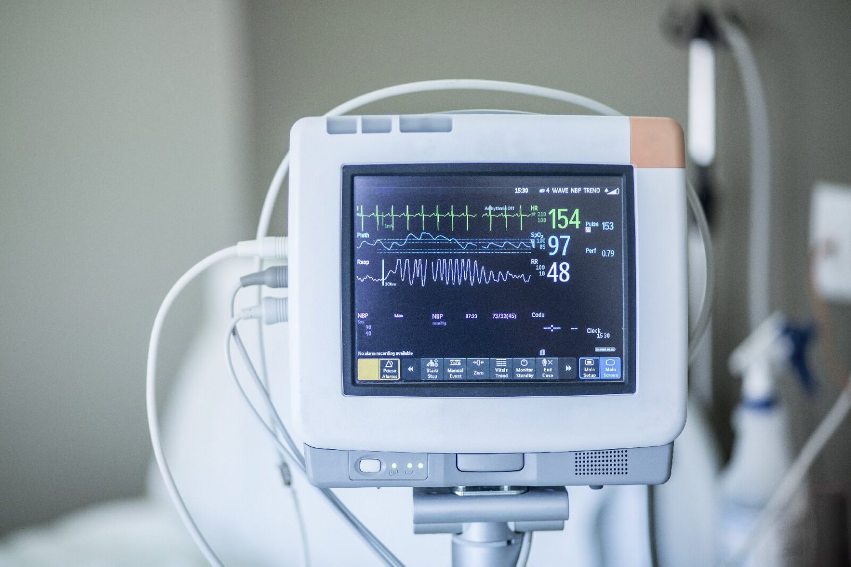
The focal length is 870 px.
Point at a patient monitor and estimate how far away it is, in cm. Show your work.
Pixel: (487, 298)
Edges: (293, 295), (684, 305)
Span in pixels = sqrt((684 - 293)**2 + (305 - 295)**2) = 391 px
True span ~ 25.3 cm
Depth = focal length * true span / span in pixels = 870 * 25.3 / 391 = 56.3 cm
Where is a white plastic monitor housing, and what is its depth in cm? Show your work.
Pixel: (486, 414)
Edges: (292, 298), (683, 281)
Span in pixels = sqrt((683 - 292)**2 + (298 - 281)**2) = 391 px
True span ~ 25.2 cm
Depth = focal length * true span / span in pixels = 870 * 25.2 / 391 = 56.1 cm
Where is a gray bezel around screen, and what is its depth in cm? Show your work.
Pixel: (486, 386)
Edges: (343, 286), (634, 284)
Span in pixels = sqrt((634 - 343)**2 + (286 - 284)**2) = 291 px
True span ~ 18.7 cm
Depth = focal length * true span / span in pixels = 870 * 18.7 / 291 = 55.9 cm
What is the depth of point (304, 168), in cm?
55.4
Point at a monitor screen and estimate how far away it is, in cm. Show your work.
Pixel: (488, 280)
Edges: (343, 280), (631, 280)
Span in pixels = 631 - 343 = 288 px
True span ~ 18.7 cm
Depth = focal length * true span / span in pixels = 870 * 18.7 / 288 = 56.5 cm
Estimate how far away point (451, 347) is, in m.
0.562
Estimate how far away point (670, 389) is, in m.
0.558
